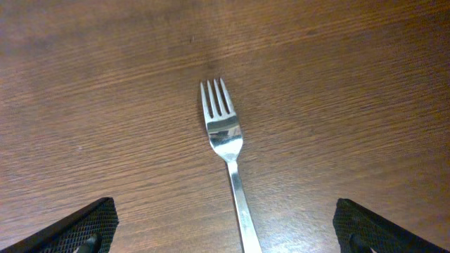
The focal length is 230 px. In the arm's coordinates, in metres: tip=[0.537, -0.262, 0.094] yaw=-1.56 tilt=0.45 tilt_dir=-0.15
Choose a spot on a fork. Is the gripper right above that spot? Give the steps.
Fork: pixel (222, 122)
Spot straight below the gripper: (214, 168)
Gap right in the picture ≈ 0.005 m
Gap up in the picture ≈ 0.039 m
Picture right, in the arm's axes = (cos(yaw), sin(yaw)) = (cos(-1.56), sin(-1.56)) = (0.011, -1.000)
Picture up, in the arm's axes = (-sin(yaw), cos(yaw)) = (1.000, 0.011)
Move = gap right × picture right + gap up × picture up = 0.005 × (0.011, -1.000) + 0.039 × (1.000, 0.011) = (0.039, -0.005) m
Target = tip + move = (0.537, -0.262) + (0.039, -0.005) = (0.576, -0.267) m
Length of the move = √(0.039² + (-0.005)²) = 0.039 m
Lined up (within 0.02 m)? 0.039 ≥ 0.02, so no
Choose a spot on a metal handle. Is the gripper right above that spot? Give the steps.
Metal handle: pixel (250, 242)
Spot straight below the gripper: (214, 168)
Gap right in the picture ≈ 0.031 m
Gap up in the picture ≈ -0.063 m
Picture right, in the arm's axes = (cos(yaw), sin(yaw)) = (cos(-1.56), sin(-1.56)) = (0.011, -1.000)
Picture up, in the arm's axes = (-sin(yaw), cos(yaw)) = (1.000, 0.011)
Move = gap right × picture right + gap up × picture up = 0.031 × (0.011, -1.000) + (-0.063) × (1.000, 0.011) = (-0.063, -0.032) m
Target = tip + move = (0.537, -0.262) + (-0.063, -0.032) = (0.474, -0.294) m
Length of the move = √((-0.063)² + (-0.032)²) = 0.071 m
Lined up (within 0.02 m)? 0.071 ≥ 0.02, so no
